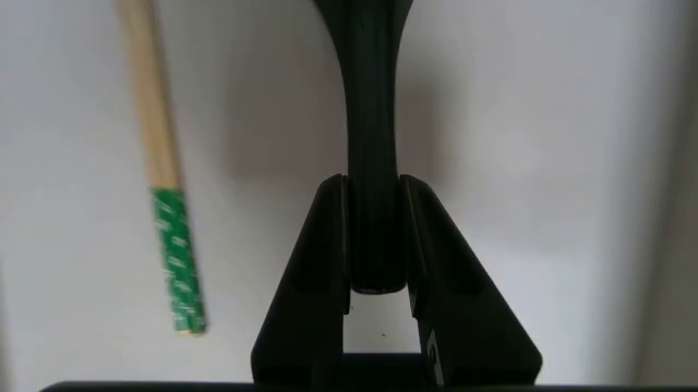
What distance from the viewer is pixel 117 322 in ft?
0.626

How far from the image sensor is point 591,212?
17.7cm

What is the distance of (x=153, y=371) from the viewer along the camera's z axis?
198 mm

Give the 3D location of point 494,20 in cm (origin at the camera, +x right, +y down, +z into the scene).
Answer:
(6.7, -8.1, 16.0)

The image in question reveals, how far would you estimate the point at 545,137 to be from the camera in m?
0.171

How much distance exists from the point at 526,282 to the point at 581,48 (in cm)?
11.8

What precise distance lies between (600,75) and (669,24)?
0.031 meters

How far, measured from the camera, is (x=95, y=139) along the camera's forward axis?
0.562ft

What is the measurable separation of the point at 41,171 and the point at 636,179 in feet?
0.959

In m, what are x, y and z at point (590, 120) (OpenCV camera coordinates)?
(0.116, -0.037, 0.168)

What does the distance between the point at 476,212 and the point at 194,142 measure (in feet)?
0.478

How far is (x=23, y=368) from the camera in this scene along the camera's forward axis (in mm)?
196

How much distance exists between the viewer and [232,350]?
194 mm

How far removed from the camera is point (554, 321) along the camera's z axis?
7.45 inches

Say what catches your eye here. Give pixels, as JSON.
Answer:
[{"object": "black spoon", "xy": [369, 109]}]
